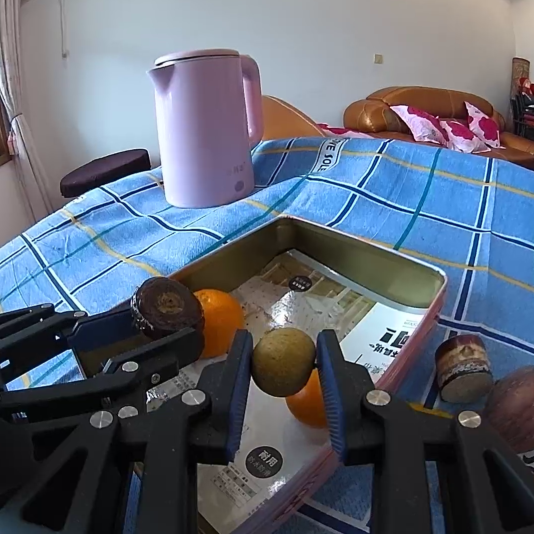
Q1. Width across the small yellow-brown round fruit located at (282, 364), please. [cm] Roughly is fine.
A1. roughly 2 centimeters

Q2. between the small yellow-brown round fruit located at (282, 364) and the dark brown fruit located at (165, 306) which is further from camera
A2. the dark brown fruit

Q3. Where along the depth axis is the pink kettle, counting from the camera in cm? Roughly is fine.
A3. roughly 36 centimeters

